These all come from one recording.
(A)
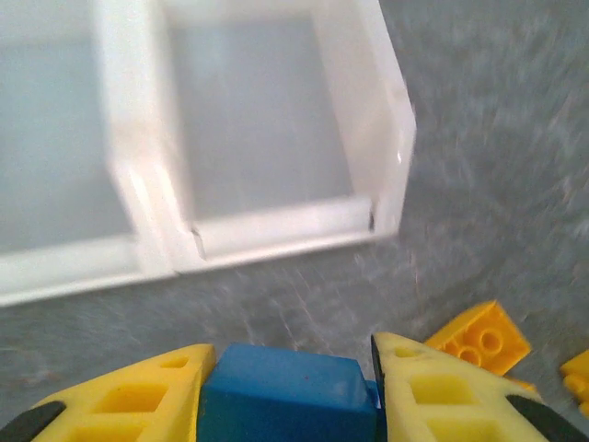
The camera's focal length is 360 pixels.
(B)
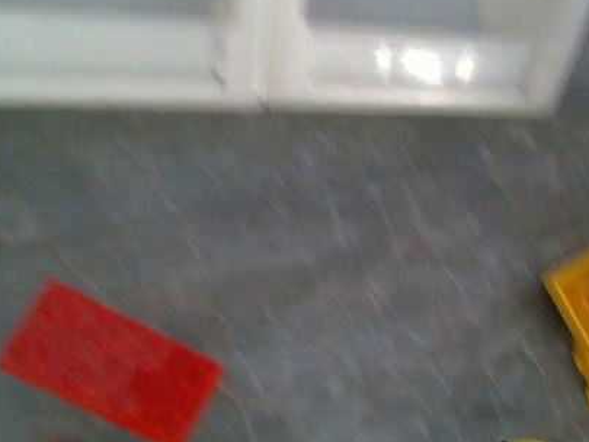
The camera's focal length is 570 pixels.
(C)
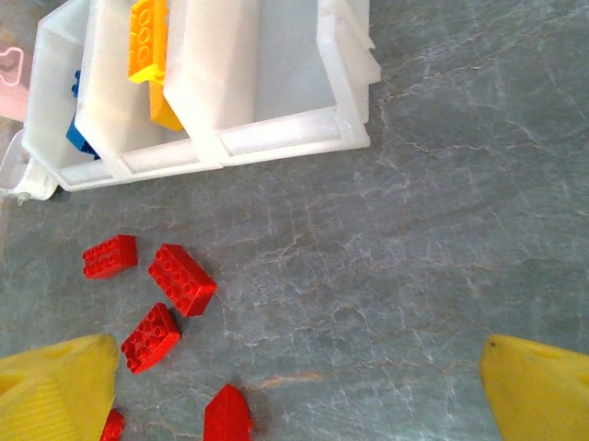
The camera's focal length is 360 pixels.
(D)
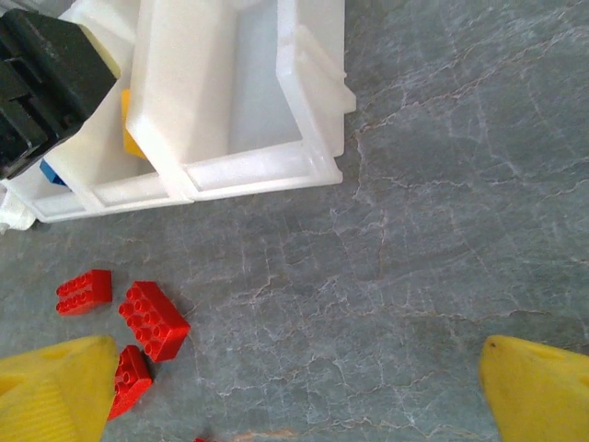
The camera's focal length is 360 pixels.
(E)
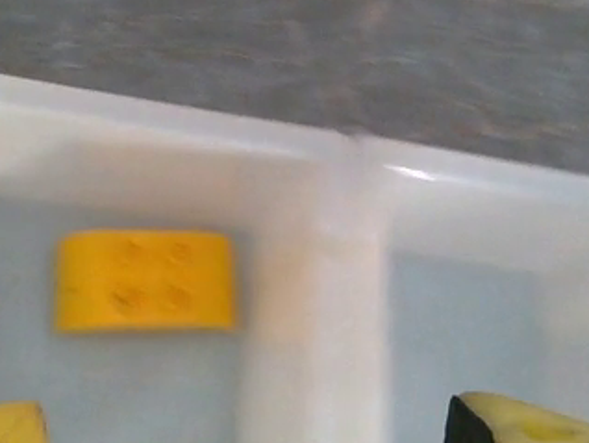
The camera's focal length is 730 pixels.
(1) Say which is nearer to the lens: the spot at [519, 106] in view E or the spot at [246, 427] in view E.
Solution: The spot at [246, 427] in view E is closer to the camera.
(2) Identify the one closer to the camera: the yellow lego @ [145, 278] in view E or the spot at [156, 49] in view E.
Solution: Pretty sure it's the yellow lego @ [145, 278] in view E.
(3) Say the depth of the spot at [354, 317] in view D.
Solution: 0.211 metres or so.
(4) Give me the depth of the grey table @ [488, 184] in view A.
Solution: Maybe 0.242 metres.
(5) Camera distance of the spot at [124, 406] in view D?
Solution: 0.296 metres or so.
